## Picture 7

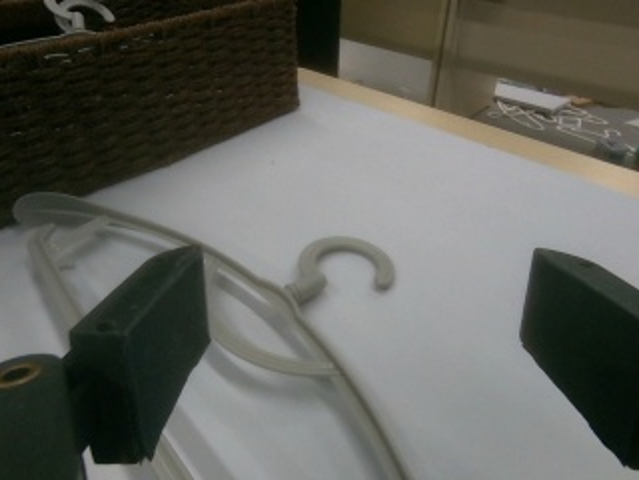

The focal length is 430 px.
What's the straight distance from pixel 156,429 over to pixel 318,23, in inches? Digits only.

48.8

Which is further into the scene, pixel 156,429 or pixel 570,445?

pixel 570,445

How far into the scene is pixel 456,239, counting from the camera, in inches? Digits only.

12.9

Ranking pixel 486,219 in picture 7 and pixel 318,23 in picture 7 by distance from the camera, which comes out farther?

pixel 318,23 in picture 7

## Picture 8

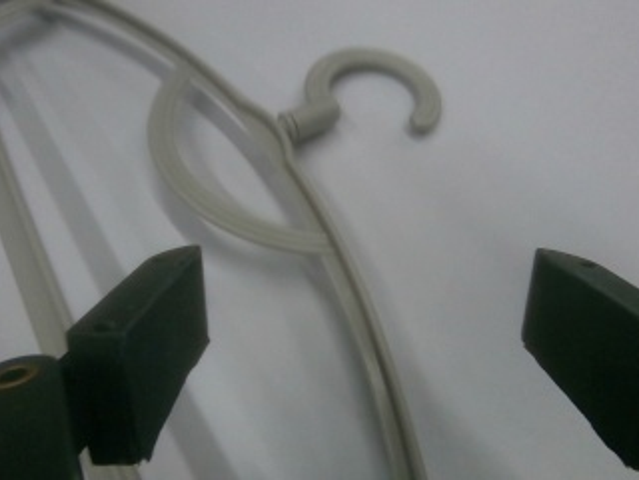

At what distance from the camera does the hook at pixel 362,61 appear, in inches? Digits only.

8.5

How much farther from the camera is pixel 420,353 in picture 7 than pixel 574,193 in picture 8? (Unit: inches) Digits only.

2.5

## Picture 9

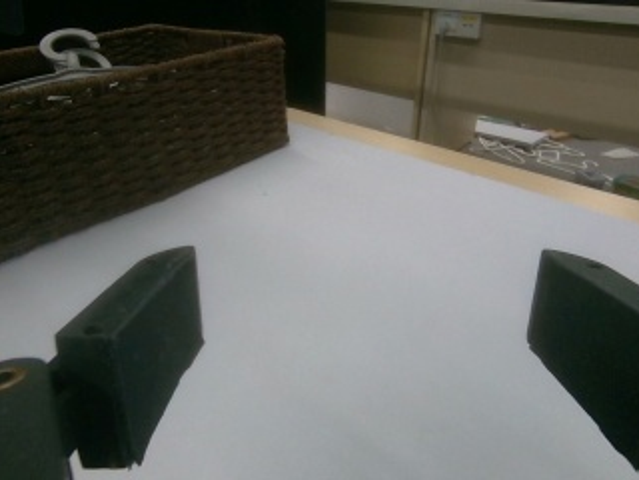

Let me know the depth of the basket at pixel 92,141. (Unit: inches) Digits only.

14.2

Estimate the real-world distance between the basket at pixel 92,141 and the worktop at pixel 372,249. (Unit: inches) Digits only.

9.8

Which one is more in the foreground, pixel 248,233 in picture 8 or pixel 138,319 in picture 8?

pixel 138,319 in picture 8

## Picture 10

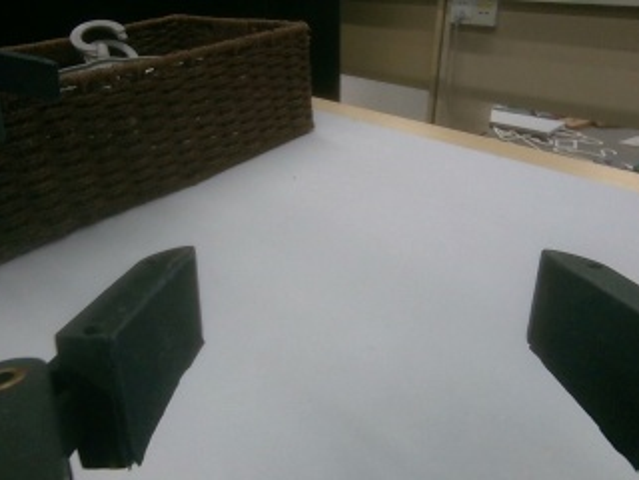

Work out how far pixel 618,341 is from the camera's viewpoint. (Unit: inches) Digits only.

2.9

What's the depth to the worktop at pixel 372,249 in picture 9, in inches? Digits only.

13.9

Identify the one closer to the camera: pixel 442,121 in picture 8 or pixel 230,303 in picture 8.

pixel 230,303 in picture 8

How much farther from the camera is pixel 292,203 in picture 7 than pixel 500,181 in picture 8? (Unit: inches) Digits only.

7.0

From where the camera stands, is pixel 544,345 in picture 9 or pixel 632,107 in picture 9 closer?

pixel 544,345 in picture 9

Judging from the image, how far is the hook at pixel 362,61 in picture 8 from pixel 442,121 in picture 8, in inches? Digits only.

2.0

